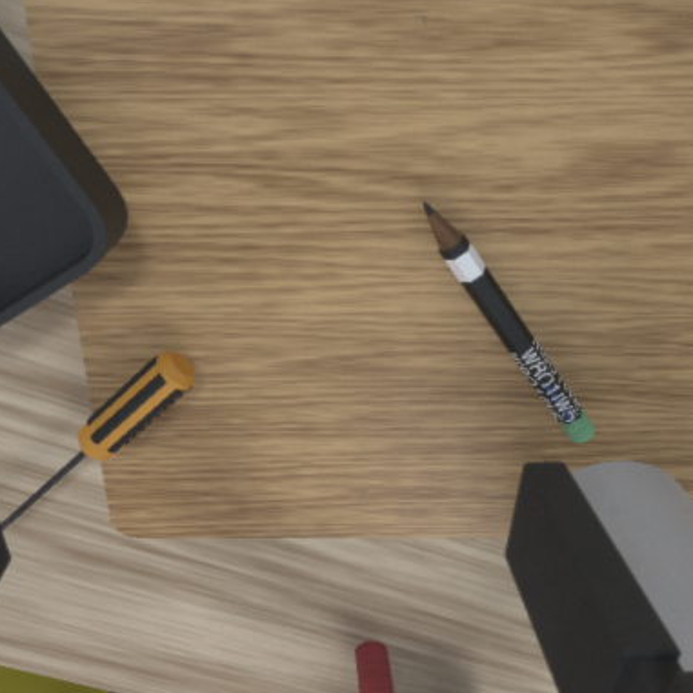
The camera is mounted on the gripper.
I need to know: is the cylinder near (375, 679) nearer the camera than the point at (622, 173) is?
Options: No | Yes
No
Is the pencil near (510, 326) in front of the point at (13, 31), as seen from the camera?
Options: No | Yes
No
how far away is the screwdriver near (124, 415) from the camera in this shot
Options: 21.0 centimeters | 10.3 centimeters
21.0 centimeters
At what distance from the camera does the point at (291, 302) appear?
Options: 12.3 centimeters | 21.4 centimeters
21.4 centimeters
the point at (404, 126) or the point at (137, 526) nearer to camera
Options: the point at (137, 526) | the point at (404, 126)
the point at (404, 126)
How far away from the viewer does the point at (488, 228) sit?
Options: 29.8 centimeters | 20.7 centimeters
20.7 centimeters
